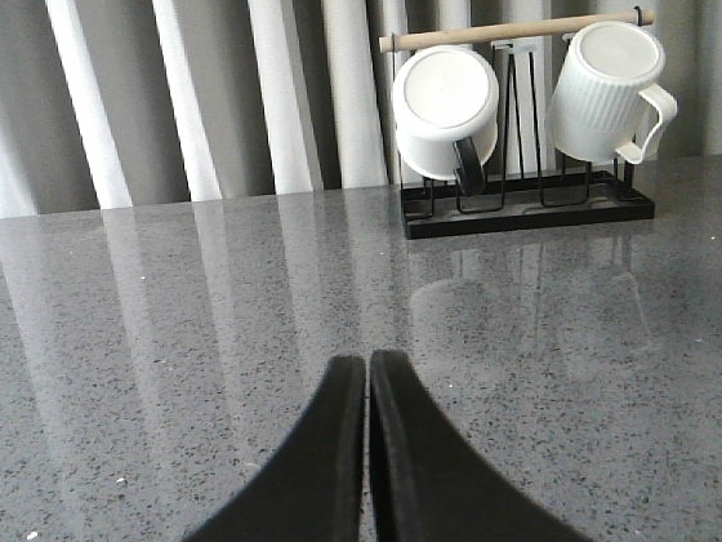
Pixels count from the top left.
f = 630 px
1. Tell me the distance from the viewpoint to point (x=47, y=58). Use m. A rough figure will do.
It's roughly 0.77 m from the lens.
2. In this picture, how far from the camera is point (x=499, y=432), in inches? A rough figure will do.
The depth is 12 in.
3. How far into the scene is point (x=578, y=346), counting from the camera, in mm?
377 mm or so.
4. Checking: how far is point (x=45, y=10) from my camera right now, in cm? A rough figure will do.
Point (x=45, y=10) sits about 76 cm away.
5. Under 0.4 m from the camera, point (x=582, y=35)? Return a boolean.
false
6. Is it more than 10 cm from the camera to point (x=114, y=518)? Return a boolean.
true
